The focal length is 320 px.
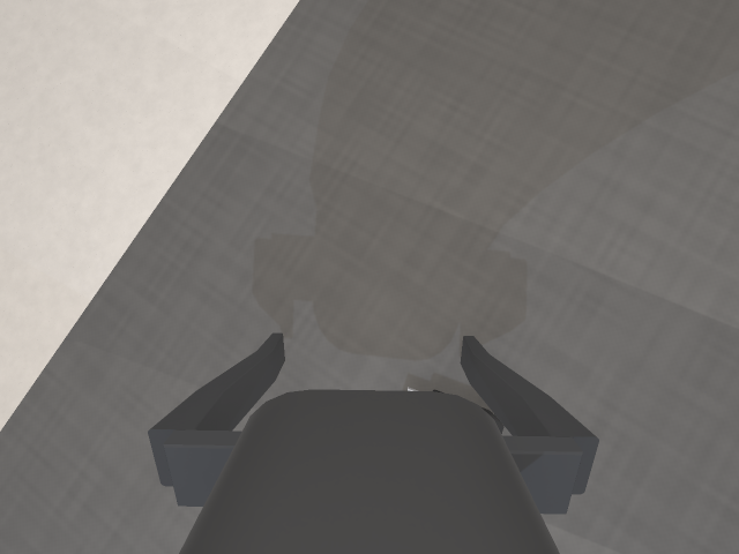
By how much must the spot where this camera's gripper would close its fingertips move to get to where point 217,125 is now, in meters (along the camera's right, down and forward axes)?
(-0.092, -0.125, 0.038)

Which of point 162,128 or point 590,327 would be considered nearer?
point 590,327

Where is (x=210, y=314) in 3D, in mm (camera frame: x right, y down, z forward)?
(-87, 21, 175)

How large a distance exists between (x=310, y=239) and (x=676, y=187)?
186mm

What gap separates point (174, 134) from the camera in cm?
122.7

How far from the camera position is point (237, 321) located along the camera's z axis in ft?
0.57

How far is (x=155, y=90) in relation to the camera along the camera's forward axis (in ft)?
4.14

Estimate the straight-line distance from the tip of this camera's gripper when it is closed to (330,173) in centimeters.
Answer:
9.8

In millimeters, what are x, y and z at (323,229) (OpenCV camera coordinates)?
(-25, -26, 174)

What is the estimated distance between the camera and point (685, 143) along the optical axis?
160mm

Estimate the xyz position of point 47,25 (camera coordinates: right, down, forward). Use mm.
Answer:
(-1379, -1077, 1366)

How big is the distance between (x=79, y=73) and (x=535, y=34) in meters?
1.86

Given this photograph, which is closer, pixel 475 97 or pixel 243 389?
pixel 243 389

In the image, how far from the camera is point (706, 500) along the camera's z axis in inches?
5.47

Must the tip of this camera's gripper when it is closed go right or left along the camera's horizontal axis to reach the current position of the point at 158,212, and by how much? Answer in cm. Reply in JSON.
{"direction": "left", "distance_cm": 12.5}

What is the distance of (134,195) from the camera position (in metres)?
1.21

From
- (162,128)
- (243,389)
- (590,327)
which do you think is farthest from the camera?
(162,128)

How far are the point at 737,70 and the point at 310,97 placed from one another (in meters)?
0.22

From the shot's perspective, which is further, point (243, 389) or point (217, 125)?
point (217, 125)

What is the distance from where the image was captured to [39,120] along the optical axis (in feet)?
4.28

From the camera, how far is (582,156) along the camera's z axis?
0.16 metres

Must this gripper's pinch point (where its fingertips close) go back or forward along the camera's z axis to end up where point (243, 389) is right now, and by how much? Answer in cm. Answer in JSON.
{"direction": "back", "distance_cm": 3.4}

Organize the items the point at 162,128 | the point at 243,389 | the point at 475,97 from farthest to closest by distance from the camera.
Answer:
the point at 162,128
the point at 475,97
the point at 243,389

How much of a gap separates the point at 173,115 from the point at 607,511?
1578mm

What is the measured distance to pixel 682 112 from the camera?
6.36 inches

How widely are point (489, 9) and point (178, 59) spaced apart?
1547mm

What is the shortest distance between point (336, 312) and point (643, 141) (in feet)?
0.59
